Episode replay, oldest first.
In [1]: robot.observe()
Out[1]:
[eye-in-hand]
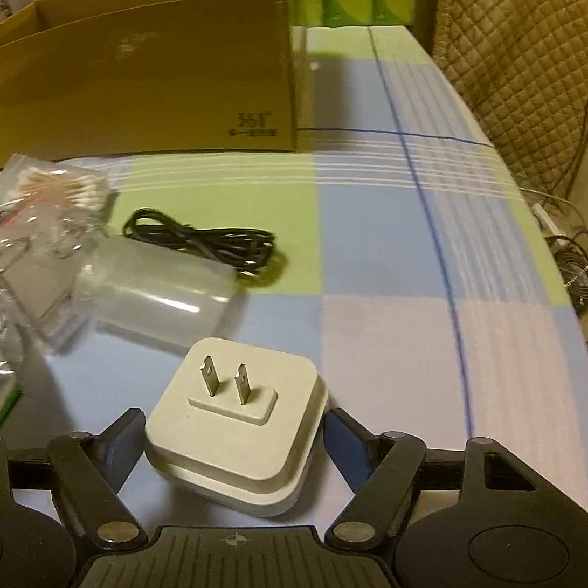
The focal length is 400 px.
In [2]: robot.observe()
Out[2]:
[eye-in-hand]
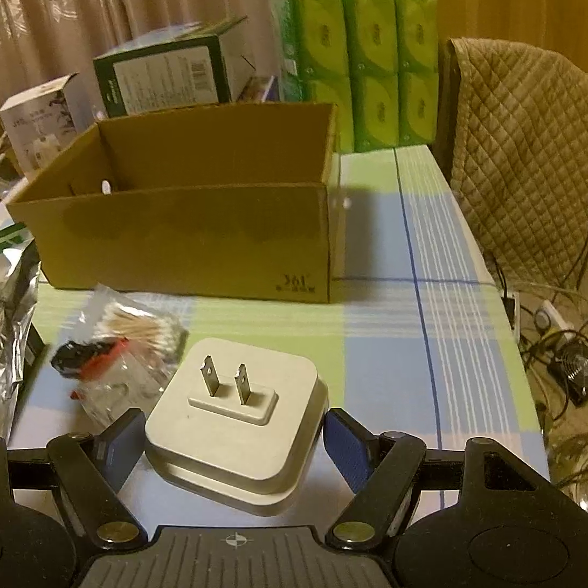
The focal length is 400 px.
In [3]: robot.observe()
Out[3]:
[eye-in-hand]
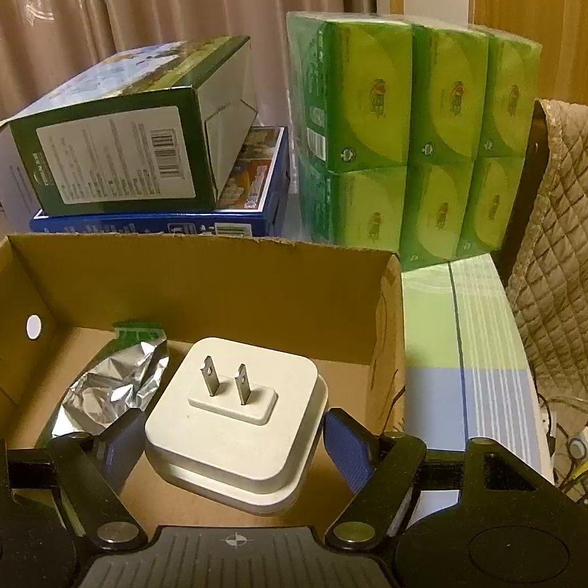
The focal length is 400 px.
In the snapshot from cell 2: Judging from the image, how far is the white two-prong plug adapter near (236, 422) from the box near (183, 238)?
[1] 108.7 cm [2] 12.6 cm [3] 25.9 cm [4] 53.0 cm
[3] 25.9 cm
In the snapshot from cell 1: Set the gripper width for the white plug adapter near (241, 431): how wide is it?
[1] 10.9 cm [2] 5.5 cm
[2] 5.5 cm
